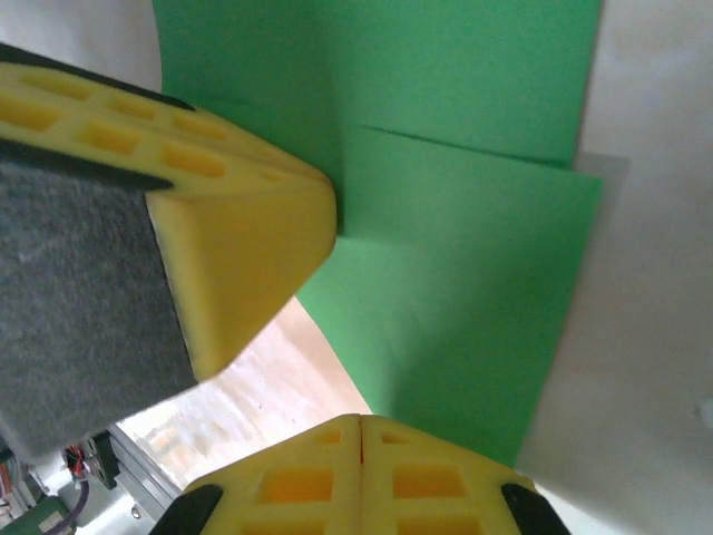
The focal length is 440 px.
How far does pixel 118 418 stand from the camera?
0.07 meters

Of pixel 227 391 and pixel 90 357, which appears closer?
pixel 90 357

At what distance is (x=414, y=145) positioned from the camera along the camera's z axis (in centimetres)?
7.6

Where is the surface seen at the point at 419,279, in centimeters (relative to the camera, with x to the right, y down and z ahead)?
(1.2, 0.1, 8.6)

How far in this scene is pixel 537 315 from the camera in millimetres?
74

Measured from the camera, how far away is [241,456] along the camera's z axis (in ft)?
0.57

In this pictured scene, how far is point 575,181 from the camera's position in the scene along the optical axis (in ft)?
0.20

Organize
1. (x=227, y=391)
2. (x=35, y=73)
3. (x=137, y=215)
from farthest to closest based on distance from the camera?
(x=227, y=391)
(x=35, y=73)
(x=137, y=215)

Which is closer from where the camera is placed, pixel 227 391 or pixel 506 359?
pixel 506 359

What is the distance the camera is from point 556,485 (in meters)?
0.09

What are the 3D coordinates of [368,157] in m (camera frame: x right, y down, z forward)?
(0.002, -0.022, 0.083)

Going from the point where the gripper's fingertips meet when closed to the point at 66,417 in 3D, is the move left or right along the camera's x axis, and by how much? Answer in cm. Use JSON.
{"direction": "left", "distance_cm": 4.7}

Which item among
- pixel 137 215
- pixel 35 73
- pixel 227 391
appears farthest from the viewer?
pixel 227 391

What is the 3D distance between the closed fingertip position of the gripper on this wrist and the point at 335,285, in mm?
34

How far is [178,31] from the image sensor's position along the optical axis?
101 mm

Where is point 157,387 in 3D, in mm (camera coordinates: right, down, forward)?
(-33, 19, 71)

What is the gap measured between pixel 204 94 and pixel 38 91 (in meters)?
0.04

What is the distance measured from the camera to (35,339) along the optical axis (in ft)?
0.20

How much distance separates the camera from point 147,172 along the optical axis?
0.06 m

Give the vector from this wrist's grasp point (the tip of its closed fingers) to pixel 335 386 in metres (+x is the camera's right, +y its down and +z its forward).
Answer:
(-0.006, -0.005, 0.024)

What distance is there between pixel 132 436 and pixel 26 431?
230mm

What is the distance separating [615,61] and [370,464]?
0.07 meters

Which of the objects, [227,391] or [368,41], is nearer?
[368,41]

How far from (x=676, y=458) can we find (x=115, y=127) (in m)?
0.10

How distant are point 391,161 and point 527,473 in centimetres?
6.8

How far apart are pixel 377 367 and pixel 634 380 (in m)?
0.05

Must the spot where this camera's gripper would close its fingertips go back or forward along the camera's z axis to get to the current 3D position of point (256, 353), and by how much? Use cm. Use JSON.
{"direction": "forward", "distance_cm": 4.3}
